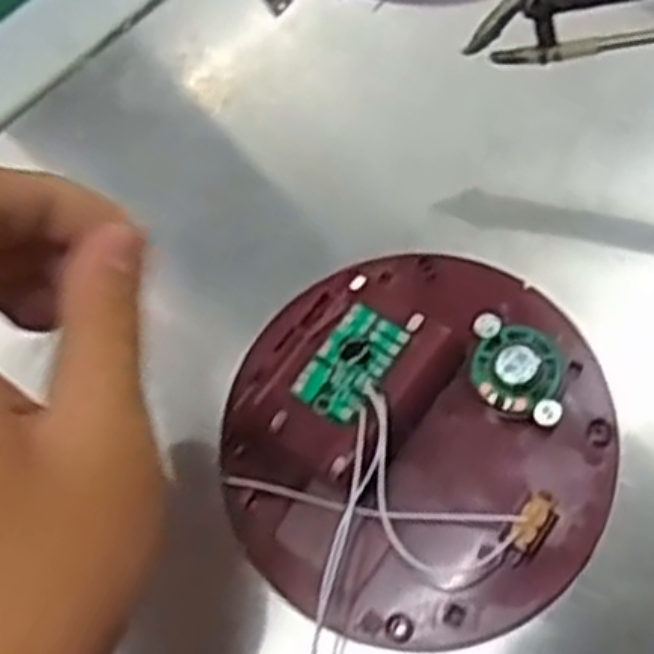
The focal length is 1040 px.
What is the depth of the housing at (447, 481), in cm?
31.8
